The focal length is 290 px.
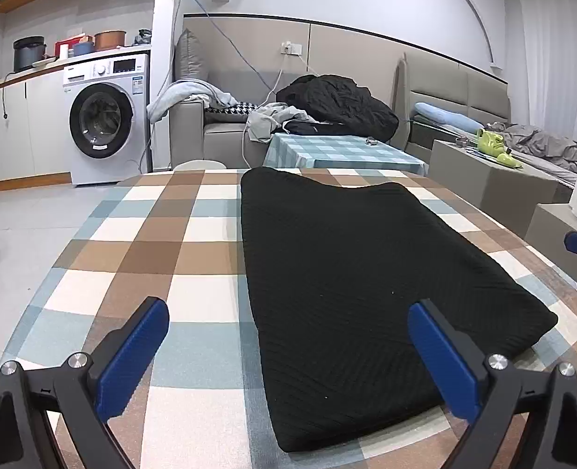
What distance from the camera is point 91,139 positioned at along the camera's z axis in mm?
1525

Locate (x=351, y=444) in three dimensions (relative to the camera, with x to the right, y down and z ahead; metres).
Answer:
(0.038, 0.127, 0.135)

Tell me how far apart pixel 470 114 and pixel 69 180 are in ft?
13.625

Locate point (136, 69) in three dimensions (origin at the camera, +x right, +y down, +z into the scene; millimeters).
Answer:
(-974, -1033, 1415)

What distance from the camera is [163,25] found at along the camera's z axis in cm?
133.0

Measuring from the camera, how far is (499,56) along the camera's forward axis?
263.5cm

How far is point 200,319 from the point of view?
21.9cm

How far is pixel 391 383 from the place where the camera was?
0.161m

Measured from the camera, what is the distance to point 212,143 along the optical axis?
156.8 cm

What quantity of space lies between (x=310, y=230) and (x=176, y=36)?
189.8 centimetres

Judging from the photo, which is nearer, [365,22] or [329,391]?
[329,391]

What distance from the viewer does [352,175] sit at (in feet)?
1.994

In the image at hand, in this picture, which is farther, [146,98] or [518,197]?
[146,98]

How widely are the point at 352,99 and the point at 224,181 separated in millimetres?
1489

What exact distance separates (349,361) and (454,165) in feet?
3.149

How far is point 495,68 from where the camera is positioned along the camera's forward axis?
272.0 centimetres

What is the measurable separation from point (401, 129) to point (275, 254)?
267.5 centimetres

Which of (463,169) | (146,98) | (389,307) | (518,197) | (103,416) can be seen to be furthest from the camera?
(146,98)

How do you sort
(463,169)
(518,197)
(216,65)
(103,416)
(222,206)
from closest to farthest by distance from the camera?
(103,416)
(222,206)
(518,197)
(463,169)
(216,65)

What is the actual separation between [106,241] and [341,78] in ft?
6.724

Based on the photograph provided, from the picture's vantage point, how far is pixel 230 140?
157.5cm

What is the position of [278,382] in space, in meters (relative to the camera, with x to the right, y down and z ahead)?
(-0.007, 0.094, 0.165)
